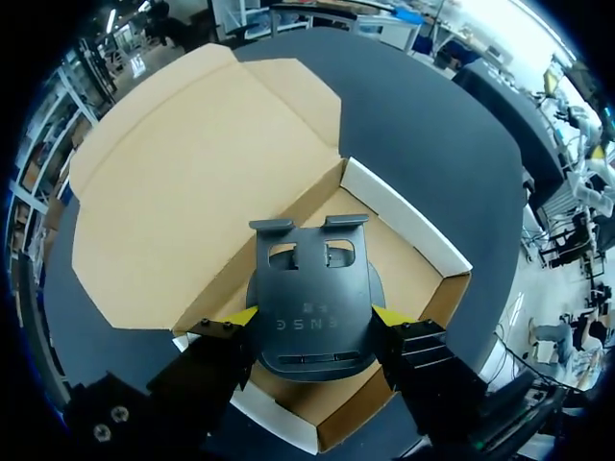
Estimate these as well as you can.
How far is the stand seen at (x=312, y=288) located from the spot at pixel (x=150, y=294) in inches? No need to be exact. Just the number.
=> 5
How far is the tray floor seen at (x=404, y=254) located from the lid seen at (x=192, y=192) in inches? No need to be exact. Just the number.
=> 7
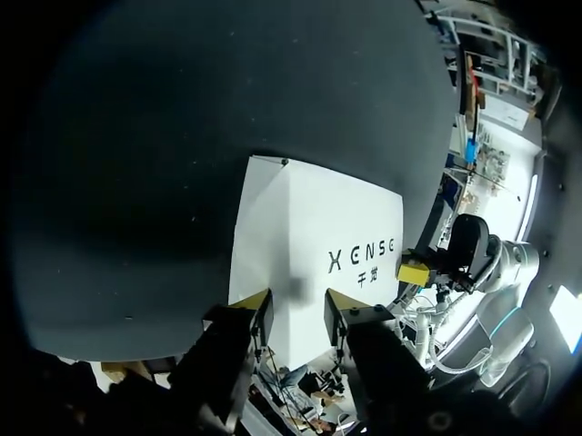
How far is the box seen at (x=309, y=254) located from the spot at pixel (x=302, y=131) in inches? No need to be exact. Just the number.
=> 4
How far is the spot at pixel (x=262, y=206) located from the spot at pixel (x=175, y=325) in inches? No need to be exact. Just the number.
=> 6
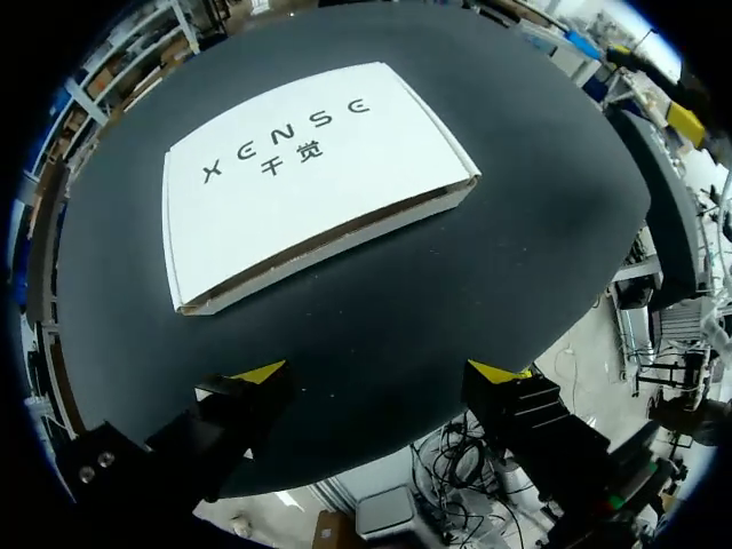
How far is the spot at pixel (x=293, y=102) located from the spot at pixel (x=373, y=152) in inches? No need to be exact. Just the number.
=> 3
How far is the box seen at (x=309, y=172) located from the spot at pixel (x=383, y=263) in inches? No need to be exact. Just the number.
=> 3
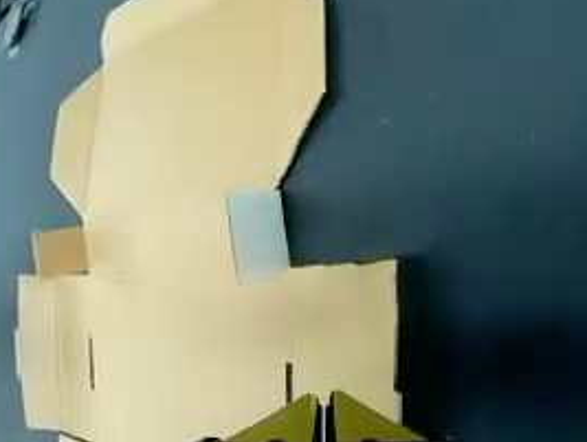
How far is the spot at pixel (x=366, y=168) located from the box seen at (x=201, y=256) in inches? No need to be exact. Just the number.
=> 4
How far is the spot at pixel (x=399, y=440) located from the spot at pixel (x=491, y=113) in inches? No need to be exact. Just the number.
=> 5
